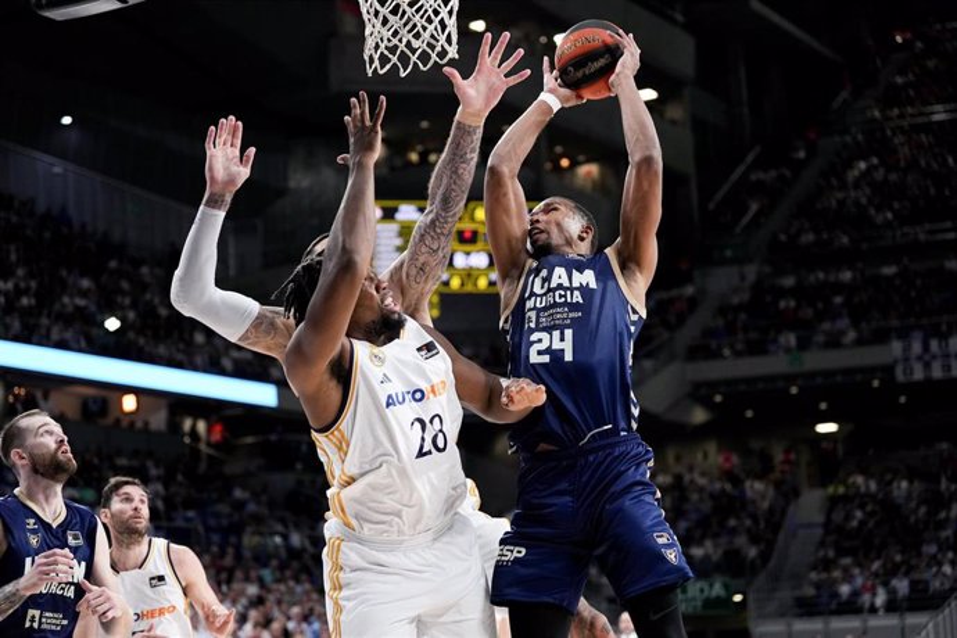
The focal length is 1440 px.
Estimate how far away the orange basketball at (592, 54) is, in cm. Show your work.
Edge pixels: (588, 19), (588, 100)
True span ~ 34.3 cm
Apparent span = 100 - 19 = 81 px
Depth = focal length * true span / apparent span = 1440 * 34.3 / 81 = 609.8 cm
